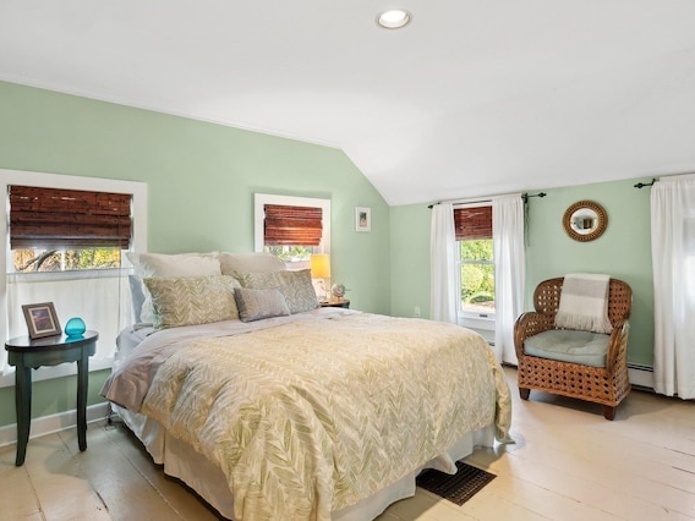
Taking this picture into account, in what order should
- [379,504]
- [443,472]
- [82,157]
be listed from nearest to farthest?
[379,504], [443,472], [82,157]

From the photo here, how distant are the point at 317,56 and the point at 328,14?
51cm

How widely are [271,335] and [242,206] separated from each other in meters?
2.08

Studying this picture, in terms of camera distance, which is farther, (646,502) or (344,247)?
(344,247)

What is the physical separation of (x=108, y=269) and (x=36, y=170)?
0.86 meters

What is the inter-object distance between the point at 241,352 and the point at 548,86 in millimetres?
2989

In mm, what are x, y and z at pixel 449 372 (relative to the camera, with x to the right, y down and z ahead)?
(583, 638, 2405)

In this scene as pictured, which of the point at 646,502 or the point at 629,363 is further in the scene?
the point at 629,363

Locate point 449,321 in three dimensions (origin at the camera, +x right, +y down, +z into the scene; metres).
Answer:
(1.24, 0.74, 5.14)

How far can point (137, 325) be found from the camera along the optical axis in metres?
3.10

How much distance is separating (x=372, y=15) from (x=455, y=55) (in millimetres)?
728

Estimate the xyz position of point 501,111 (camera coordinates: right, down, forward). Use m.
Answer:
(1.35, -1.31, 3.70)

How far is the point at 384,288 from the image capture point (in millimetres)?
5789

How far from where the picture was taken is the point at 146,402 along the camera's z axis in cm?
230

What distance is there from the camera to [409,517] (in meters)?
2.06

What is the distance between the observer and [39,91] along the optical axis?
3172mm

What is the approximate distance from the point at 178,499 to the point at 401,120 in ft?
11.6

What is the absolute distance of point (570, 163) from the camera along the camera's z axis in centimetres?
396

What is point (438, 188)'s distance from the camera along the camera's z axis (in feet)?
16.9

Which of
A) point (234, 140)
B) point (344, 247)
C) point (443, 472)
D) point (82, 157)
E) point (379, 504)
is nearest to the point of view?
point (379, 504)

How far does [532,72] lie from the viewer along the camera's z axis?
9.86ft

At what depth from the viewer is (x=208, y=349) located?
2.22 metres

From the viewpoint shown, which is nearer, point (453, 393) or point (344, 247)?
point (453, 393)
